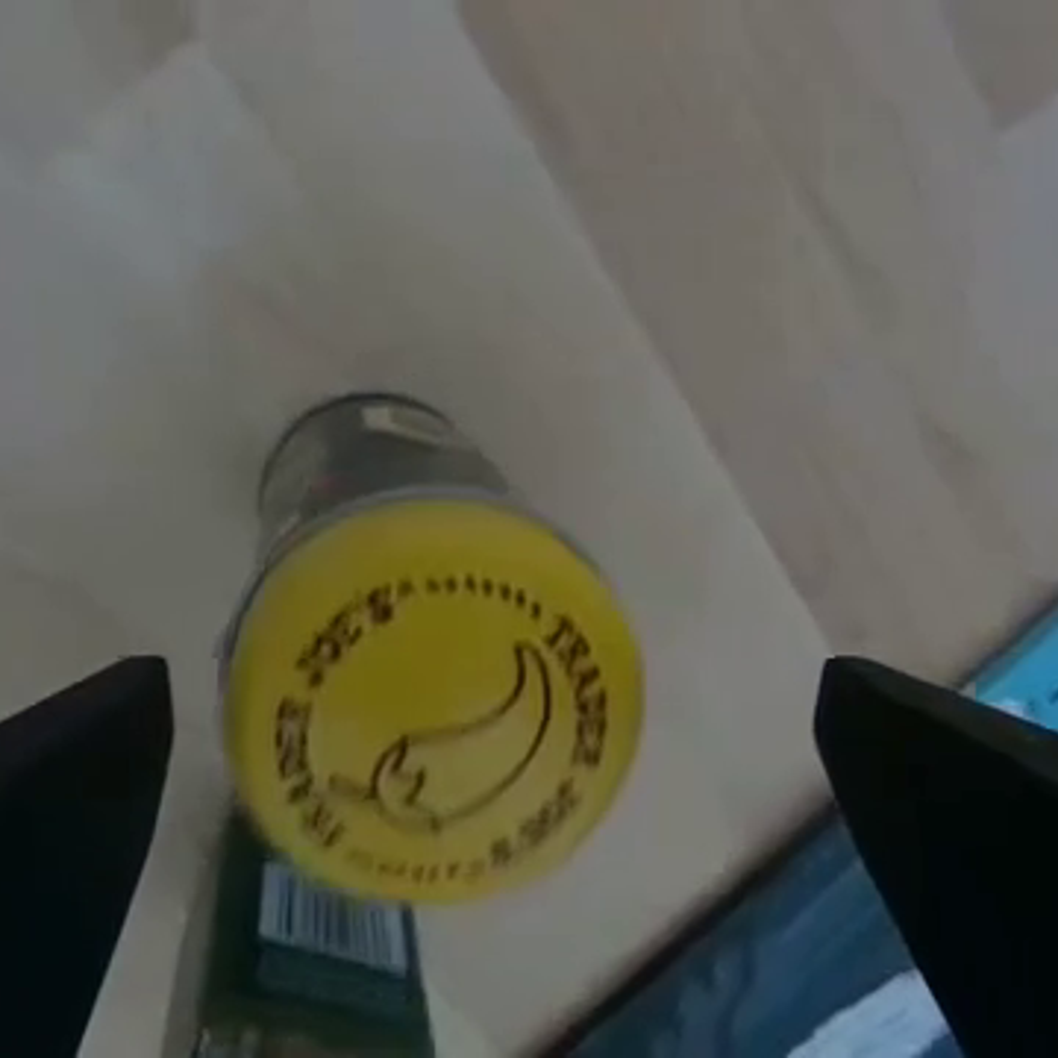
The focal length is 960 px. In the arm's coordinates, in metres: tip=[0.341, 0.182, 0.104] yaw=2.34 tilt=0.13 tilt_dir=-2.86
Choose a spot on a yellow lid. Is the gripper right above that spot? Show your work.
Yellow lid: pixel (433, 697)
Going straight down, the gripper lands at: (516, 693)
Offset right in the picture ≈ -0.010 m
Offset up in the picture ≈ 0.001 m
Picture right, in the arm's axes = (cos(yaw), sin(yaw)) = (cos(2.34), sin(2.34)) = (-0.696, 0.718)
Picture up, in the arm's axes = (-sin(yaw), cos(yaw)) = (-0.718, -0.696)
Move = offset right × picture right + offset up × picture up = -0.010 × (-0.696, 0.718) + 0.001 × (-0.718, -0.696) = (0.006, -0.008) m
Goal = tip + move = (0.341, 0.182) + (0.006, -0.008) = (0.347, 0.174) m
Distance to move = √(0.006² + (-0.008)²) = 0.010 m
Lined up (within 0.02 m)? 0.010 < 0.02, so yes
